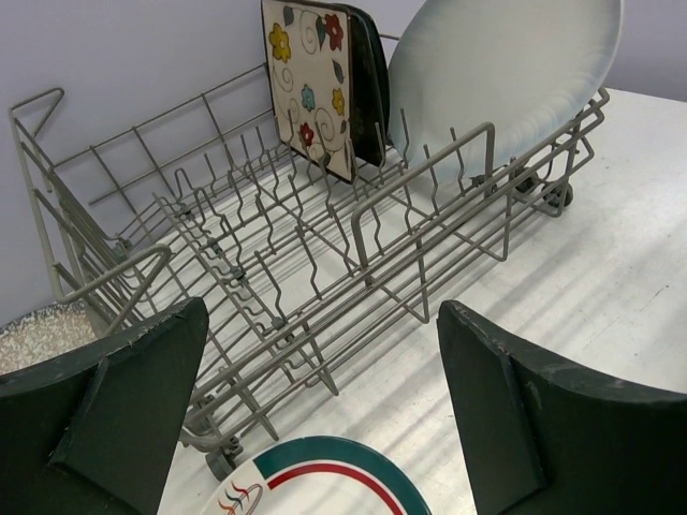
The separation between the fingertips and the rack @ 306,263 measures 383 mm.
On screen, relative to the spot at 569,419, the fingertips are higher.
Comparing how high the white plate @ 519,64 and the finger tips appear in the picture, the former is higher.
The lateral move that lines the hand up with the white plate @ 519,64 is 182 mm right.
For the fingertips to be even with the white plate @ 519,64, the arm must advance 326 mm.
